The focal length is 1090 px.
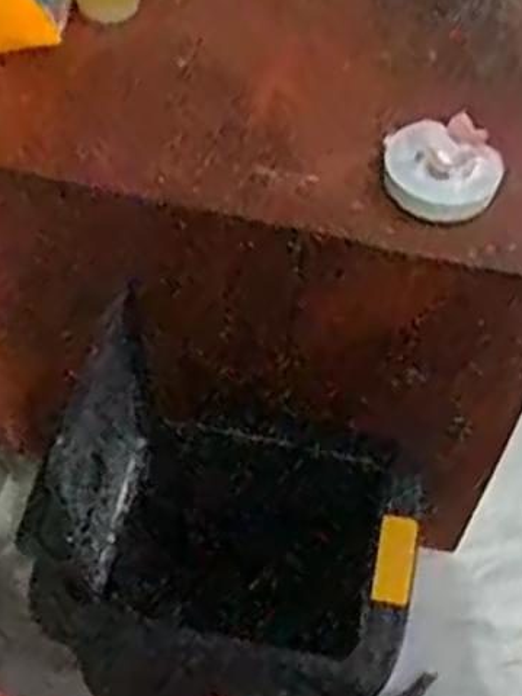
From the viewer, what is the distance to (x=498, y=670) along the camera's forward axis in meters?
1.410

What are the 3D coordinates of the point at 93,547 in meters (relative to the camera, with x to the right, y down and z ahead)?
(-0.172, 0.204, 1.105)

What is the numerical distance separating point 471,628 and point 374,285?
0.629 metres

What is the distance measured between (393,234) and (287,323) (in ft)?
0.473

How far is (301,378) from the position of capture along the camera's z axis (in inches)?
40.56

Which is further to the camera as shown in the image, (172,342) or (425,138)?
(172,342)

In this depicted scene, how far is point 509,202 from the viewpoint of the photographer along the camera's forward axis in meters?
0.925

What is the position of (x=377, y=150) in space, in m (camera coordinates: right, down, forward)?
(0.101, -0.172, 0.971)

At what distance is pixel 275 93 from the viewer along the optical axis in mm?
1071

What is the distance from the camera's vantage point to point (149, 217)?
1037 mm

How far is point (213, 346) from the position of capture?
1.071 metres

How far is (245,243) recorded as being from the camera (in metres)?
1.002

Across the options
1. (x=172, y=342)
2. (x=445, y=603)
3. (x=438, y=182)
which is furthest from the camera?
(x=445, y=603)

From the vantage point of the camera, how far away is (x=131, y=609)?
1109mm

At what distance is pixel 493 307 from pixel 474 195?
0.338 feet

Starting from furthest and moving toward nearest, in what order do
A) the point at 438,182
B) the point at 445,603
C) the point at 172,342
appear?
the point at 445,603
the point at 172,342
the point at 438,182

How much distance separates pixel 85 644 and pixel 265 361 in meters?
0.364

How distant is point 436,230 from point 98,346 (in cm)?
35.6

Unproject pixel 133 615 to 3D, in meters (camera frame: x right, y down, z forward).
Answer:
(-0.132, 0.276, 1.111)

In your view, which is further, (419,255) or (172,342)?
(172,342)

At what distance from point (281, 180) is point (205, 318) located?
0.163 m

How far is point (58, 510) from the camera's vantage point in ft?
3.623
